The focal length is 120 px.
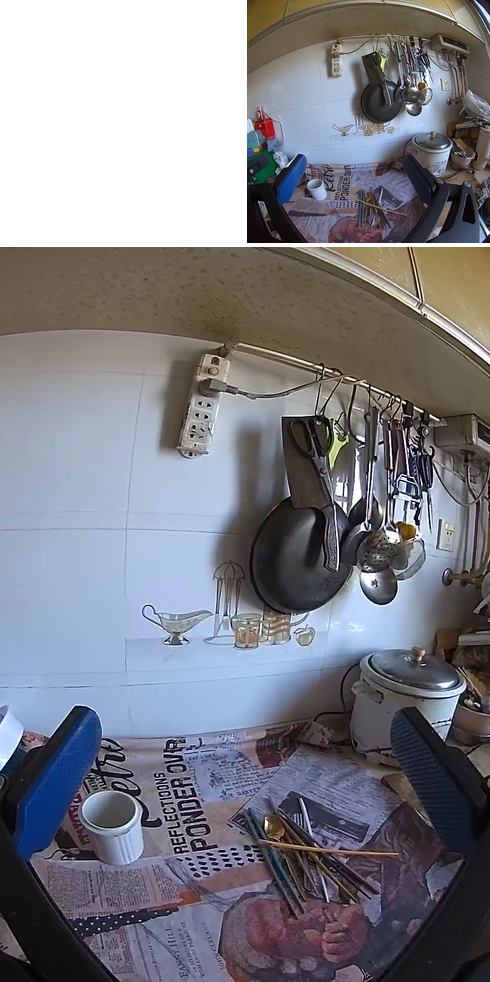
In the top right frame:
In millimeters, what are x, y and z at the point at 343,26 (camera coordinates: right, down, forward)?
(-101, -469, 416)

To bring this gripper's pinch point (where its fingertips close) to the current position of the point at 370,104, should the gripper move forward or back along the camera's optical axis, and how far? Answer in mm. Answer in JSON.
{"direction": "forward", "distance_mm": 460}

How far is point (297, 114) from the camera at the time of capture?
633 millimetres

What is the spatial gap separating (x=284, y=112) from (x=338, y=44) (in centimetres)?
55.2

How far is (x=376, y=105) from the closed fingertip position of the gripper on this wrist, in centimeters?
48.3

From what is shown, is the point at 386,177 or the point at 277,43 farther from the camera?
the point at 386,177

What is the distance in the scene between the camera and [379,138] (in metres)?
0.71

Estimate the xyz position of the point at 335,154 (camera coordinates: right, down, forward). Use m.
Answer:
(-0.207, 0.214, 0.709)

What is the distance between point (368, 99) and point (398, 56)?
28.8 cm

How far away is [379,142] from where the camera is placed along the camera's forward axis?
28.23 inches

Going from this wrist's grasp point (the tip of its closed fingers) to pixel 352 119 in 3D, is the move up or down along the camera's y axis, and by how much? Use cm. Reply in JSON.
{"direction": "up", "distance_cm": 5.3}

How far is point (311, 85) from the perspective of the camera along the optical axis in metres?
0.61

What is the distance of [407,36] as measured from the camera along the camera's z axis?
1.732 ft

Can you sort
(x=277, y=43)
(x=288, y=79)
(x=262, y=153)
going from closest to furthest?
(x=277, y=43)
(x=262, y=153)
(x=288, y=79)

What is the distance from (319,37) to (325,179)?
855 millimetres

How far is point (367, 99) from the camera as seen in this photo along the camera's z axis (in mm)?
583

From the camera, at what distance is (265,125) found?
538 mm

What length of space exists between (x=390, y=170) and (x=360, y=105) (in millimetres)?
457

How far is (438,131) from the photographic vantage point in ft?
2.45

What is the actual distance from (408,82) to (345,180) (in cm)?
66.9

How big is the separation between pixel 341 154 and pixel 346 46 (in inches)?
26.32

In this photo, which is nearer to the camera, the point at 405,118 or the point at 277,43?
the point at 277,43

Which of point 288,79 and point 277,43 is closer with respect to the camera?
point 277,43

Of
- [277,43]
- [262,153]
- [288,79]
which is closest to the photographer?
[277,43]

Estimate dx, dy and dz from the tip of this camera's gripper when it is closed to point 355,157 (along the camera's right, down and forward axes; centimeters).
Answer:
(-7.0, 19.4, 59.6)

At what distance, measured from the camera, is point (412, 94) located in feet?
1.93

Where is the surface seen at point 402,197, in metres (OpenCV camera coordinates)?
(0.179, 0.368, 0.461)
